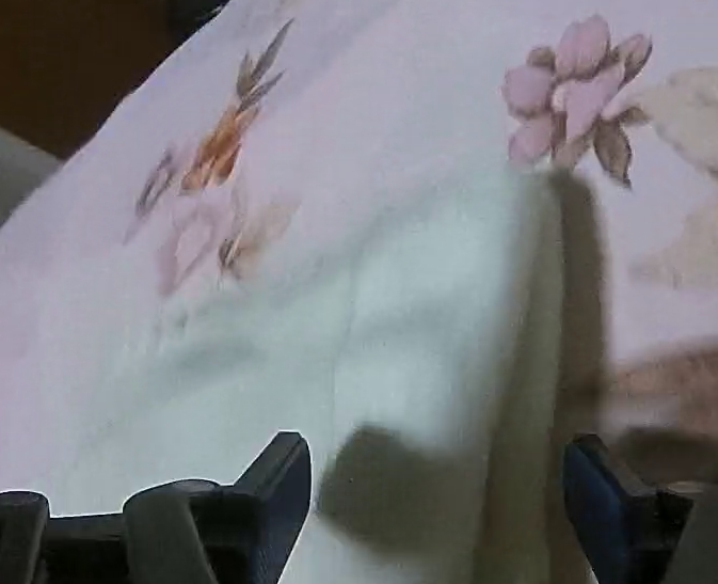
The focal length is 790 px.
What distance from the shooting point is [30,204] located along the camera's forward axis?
1.980 ft

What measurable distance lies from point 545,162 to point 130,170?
0.292 m

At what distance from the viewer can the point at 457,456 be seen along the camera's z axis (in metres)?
0.135

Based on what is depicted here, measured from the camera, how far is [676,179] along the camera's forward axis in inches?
6.01

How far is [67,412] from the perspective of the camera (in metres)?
0.370

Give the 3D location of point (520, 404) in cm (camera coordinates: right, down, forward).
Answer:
(2.8, 2.0, 13.8)

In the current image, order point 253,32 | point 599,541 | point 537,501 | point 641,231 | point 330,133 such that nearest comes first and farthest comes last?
1. point 599,541
2. point 537,501
3. point 641,231
4. point 330,133
5. point 253,32

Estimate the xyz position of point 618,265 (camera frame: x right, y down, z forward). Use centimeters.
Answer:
(5.3, -0.5, 15.6)

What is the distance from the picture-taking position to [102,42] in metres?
2.056

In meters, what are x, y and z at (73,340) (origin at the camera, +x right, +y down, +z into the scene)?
(-0.150, 0.026, 0.397)

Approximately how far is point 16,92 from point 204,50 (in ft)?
6.854

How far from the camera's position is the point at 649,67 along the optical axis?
0.554ft

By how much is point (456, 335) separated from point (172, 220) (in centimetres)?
22.8

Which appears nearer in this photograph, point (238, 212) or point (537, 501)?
point (537, 501)

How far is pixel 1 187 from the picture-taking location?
2.359 metres

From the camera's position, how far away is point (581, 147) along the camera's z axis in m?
0.176

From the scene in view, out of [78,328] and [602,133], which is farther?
[78,328]

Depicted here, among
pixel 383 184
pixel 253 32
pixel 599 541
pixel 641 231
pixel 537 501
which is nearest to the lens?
pixel 599 541

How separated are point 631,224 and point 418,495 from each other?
7.1 centimetres

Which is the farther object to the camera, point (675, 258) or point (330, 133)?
point (330, 133)

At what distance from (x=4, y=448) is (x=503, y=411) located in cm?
39.1

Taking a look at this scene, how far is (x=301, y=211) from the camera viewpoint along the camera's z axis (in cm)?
26.7

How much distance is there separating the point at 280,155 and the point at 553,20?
12.3cm
